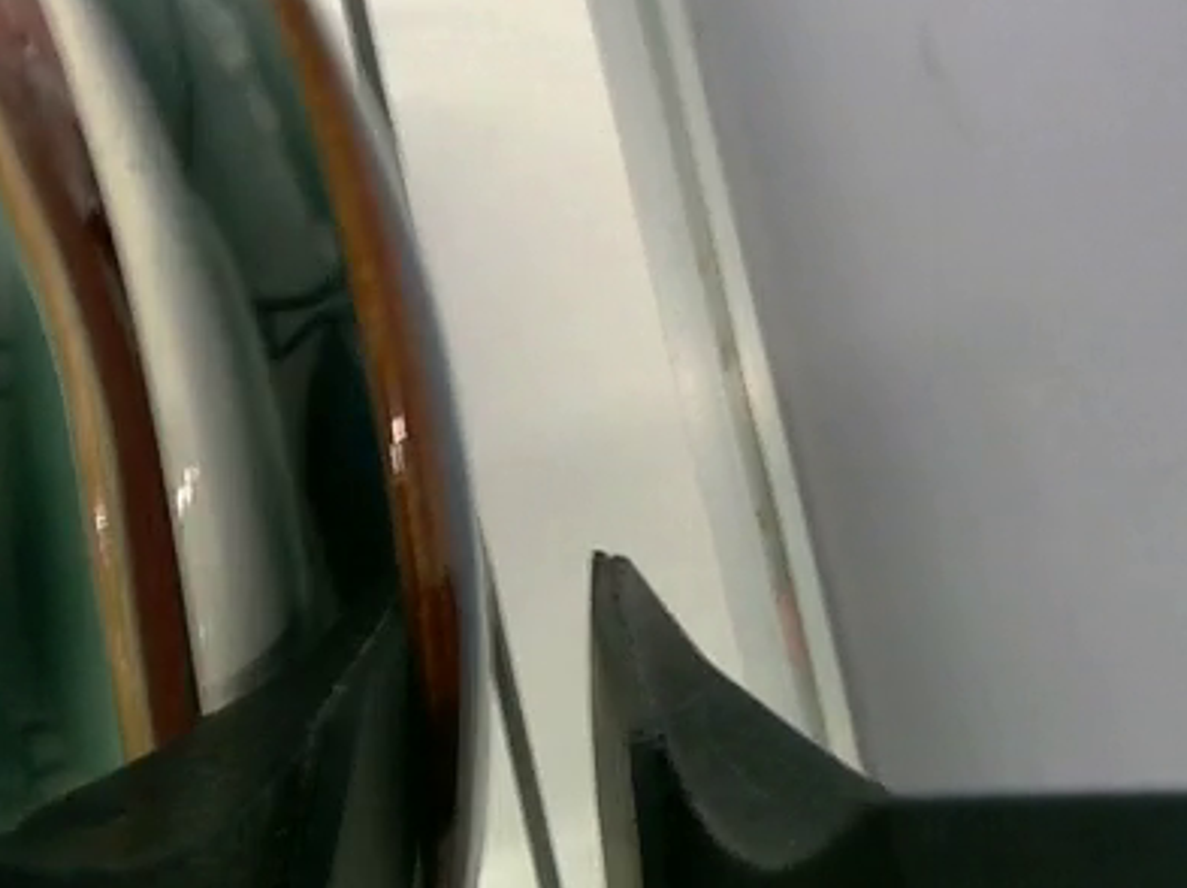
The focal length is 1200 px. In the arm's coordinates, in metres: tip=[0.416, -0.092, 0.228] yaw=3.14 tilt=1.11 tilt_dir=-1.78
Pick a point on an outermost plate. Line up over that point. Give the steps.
Outermost plate: at (397, 451)
Where the gripper would land: (267, 628)
Error right in the picture ≈ -0.020 m (as if seen from straight overhead; perspective puts the point's pixel right of the landing spot)
Error up in the picture ≈ 0.012 m
Picture right, in the arm's axes = (cos(yaw), sin(yaw)) = (cos(3.14), sin(3.14)) = (-1.000, 0.002)
Picture up, in the arm's axes = (-sin(yaw), cos(yaw)) = (-0.002, -1.000)
Move = error right · picture right + error up · picture up = -0.020 · (-1.000, 0.002) + 0.012 · (-0.002, -1.000) = (0.020, -0.012) m
Goal = tip + move = (0.416, -0.092) + (0.020, -0.012) = (0.436, -0.104) m
Length of the move = √(0.020² + (-0.012)²) = 0.023 m
Lined up to begin with (within 0.02 m)? 0.023 ≥ 0.02, so no
